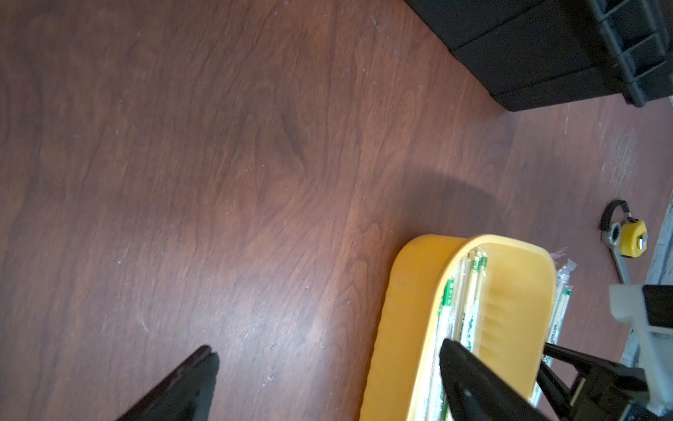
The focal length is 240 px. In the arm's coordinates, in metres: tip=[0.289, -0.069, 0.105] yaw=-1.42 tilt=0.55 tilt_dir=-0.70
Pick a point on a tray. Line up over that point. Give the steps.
Tray: at (408, 309)
Where the gripper would land: (280, 271)
Error right in the image ≈ 0.093 m
Error up in the image ≈ -0.032 m
Image right, in the arm's axes = (cos(yaw), sin(yaw)) = (cos(-1.42), sin(-1.42)) = (0.150, -0.989)
Image up, in the arm's axes = (-sin(yaw), cos(yaw)) = (0.989, 0.150)
Move = error right × image right + error up × image up = 0.093 × (0.150, -0.989) + (-0.032) × (0.989, 0.150) = (-0.018, -0.097) m
New position = tip + move = (0.289, -0.069) + (-0.018, -0.097) = (0.271, -0.166) m
Length of the move = √((-0.018)² + (-0.097)²) = 0.099 m
Lined up before moving (within 0.02 m)? 0.099 ≥ 0.02, so no
